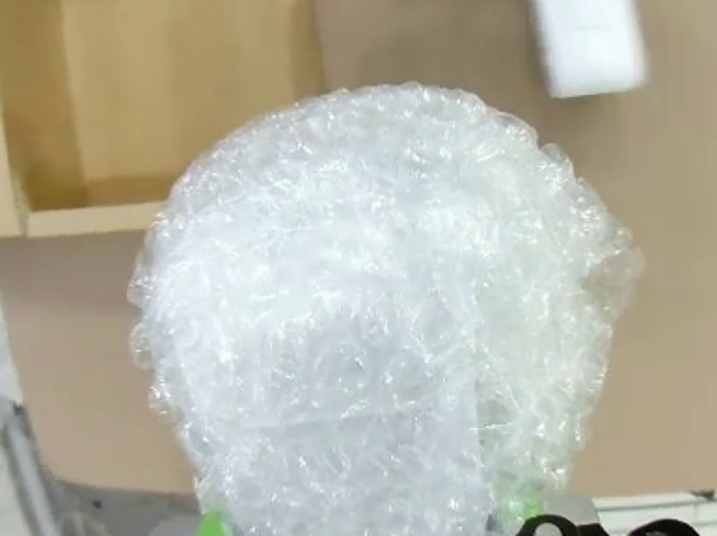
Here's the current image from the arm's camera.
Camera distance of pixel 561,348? About 11.5 cm
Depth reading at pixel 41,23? About 40.7 cm
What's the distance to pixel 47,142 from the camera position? About 41.4 cm
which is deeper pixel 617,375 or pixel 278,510 Pixel 617,375
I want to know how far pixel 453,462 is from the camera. About 10.7 cm
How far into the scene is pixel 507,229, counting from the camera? About 11.0 cm
